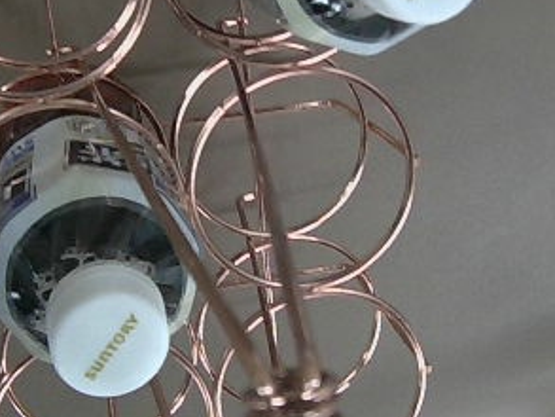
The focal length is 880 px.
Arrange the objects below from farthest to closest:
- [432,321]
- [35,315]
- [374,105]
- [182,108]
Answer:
[432,321] > [374,105] > [182,108] > [35,315]

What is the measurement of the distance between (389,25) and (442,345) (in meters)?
0.33

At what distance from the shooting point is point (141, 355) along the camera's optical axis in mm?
261

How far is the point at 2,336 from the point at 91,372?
24.2 centimetres

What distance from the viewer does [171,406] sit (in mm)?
524

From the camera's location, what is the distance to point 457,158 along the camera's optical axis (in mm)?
500

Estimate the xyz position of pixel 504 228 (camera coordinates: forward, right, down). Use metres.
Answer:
(0.527, 0.135, 0.012)

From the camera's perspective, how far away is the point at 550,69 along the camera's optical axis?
48.9cm

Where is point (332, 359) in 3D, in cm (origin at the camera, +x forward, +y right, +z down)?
(54.1, 3.3, 9.1)

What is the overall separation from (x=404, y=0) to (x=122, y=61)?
229 mm

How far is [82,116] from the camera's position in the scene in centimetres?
36.0

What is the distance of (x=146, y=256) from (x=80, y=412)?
27.0 cm

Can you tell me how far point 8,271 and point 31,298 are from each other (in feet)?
0.04

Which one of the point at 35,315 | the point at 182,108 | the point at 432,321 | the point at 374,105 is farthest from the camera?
the point at 432,321

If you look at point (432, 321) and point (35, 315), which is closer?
point (35, 315)

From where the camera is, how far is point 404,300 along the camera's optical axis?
0.53 metres

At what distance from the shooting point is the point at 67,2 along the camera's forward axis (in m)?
0.42

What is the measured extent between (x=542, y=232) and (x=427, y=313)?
85mm

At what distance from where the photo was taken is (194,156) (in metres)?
0.45

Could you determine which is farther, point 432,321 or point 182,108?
point 432,321

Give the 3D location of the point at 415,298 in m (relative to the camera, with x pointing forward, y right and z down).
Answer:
(0.535, 0.083, 0.054)

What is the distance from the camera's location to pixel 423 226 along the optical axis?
0.51 metres
